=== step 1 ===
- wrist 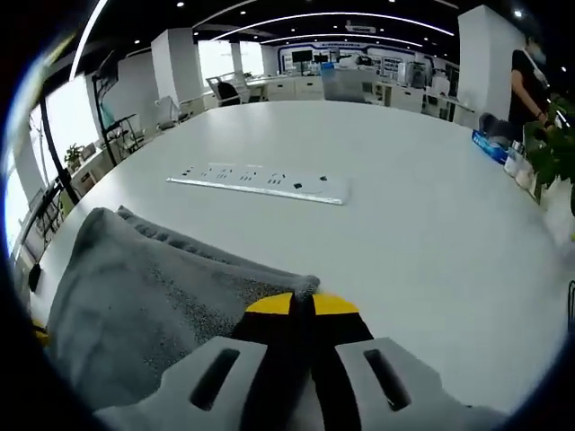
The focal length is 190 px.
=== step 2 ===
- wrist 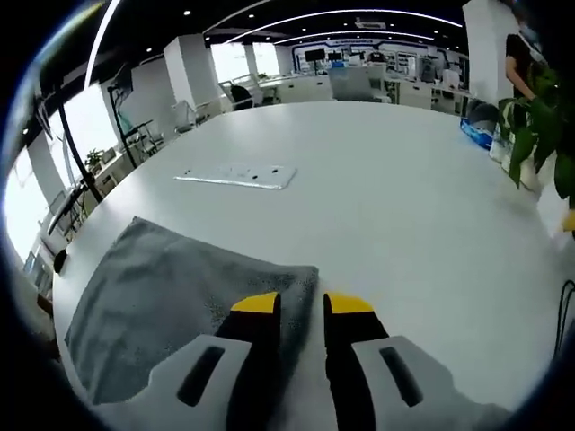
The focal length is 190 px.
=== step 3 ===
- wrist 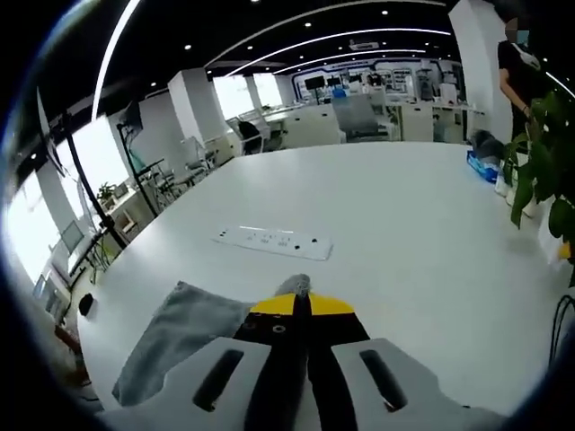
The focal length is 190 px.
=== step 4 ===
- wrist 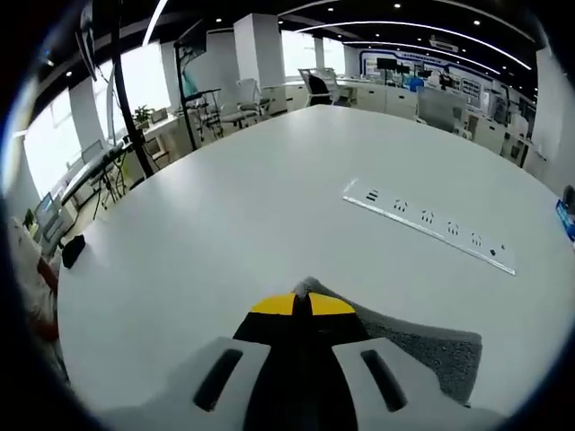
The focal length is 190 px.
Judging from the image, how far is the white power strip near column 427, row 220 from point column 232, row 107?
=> The Euclidean distance from the white power strip near column 427, row 220 to point column 232, row 107 measures 3.222 m.
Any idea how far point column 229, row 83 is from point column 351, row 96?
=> The segment joining point column 229, row 83 and point column 351, row 96 has a length of 3.044 m.
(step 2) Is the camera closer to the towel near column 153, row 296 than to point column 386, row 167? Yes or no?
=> yes
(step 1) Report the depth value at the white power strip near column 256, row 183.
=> The range from the camera to the white power strip near column 256, row 183 is 0.234 m.
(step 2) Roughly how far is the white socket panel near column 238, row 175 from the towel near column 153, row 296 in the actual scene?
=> In the real scene, the white socket panel near column 238, row 175 and the towel near column 153, row 296 are separated by 0.231 m, point to point.
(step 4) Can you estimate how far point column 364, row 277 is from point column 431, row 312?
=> A straight line from point column 431, row 312 to point column 364, row 277 would be 0.077 m long.
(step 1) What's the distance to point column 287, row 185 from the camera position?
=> From the look of it, point column 287, row 185 is 0.226 m from the camera.
